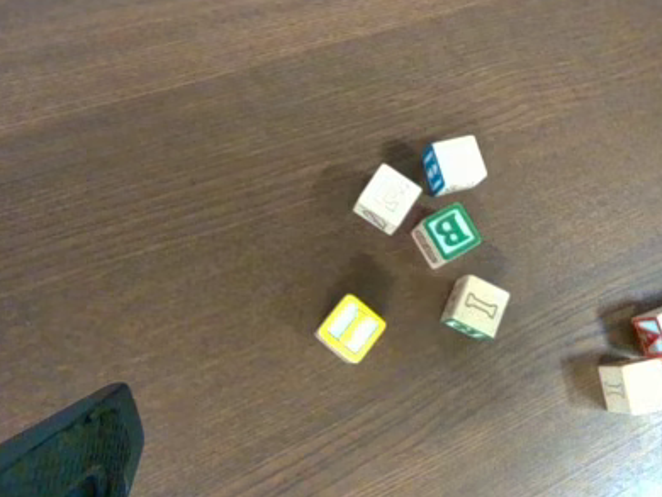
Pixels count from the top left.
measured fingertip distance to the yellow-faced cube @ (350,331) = 0.231 metres
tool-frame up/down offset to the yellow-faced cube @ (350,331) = 0.129 metres down
